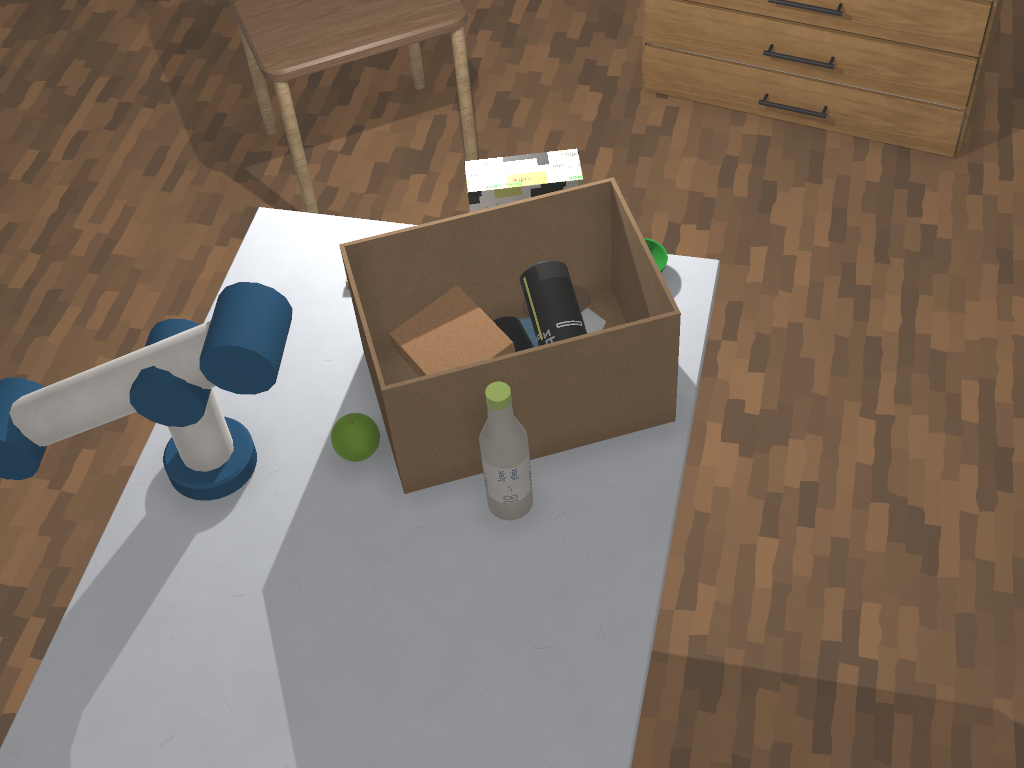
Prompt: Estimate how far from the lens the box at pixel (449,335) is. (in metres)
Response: 1.79 m

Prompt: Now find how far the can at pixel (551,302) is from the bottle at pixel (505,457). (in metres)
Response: 0.23 m

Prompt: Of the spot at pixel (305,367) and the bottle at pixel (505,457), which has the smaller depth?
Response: The bottle at pixel (505,457)

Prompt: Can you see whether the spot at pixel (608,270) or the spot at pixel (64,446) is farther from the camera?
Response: The spot at pixel (64,446)

